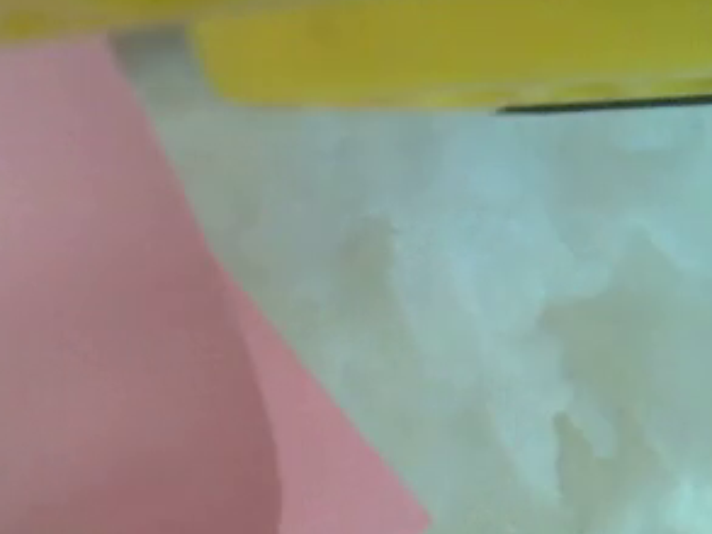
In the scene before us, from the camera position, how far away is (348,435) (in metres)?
0.15

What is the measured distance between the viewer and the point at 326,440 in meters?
0.15

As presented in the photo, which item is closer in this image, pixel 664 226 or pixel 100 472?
pixel 100 472

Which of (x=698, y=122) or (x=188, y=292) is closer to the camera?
(x=188, y=292)

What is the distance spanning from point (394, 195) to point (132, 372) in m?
0.05

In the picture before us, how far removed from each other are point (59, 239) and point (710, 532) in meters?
0.12

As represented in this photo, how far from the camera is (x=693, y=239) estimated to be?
0.18 meters

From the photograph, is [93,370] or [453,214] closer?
[93,370]

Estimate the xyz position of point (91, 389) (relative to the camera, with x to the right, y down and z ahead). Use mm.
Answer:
(-39, 18, 135)

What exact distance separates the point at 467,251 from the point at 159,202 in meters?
0.05

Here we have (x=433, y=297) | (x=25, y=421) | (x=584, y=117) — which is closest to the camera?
(x=25, y=421)

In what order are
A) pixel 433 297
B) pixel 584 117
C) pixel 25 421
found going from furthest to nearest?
1. pixel 584 117
2. pixel 433 297
3. pixel 25 421

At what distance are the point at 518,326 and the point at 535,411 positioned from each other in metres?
0.01

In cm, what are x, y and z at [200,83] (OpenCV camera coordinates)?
(-2.5, -2.9, 15.4)

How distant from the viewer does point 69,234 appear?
0.457ft

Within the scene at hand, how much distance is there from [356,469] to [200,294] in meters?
0.04

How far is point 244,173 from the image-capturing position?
0.502ft

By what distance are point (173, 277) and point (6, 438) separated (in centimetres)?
3.5

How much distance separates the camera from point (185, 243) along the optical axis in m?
0.15

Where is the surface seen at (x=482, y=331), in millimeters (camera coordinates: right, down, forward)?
(20, 11, 163)

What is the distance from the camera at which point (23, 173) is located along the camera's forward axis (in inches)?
5.47

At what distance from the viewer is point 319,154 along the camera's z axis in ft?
0.52

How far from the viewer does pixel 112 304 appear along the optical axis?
0.458ft
